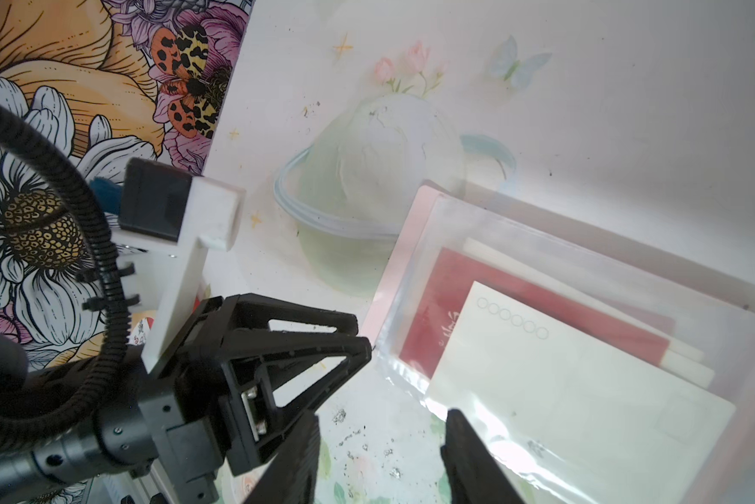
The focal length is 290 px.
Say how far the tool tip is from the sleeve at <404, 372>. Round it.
About 0.16 m
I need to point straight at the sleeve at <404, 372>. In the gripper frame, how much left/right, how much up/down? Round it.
Right by 0.02 m, down by 0.10 m
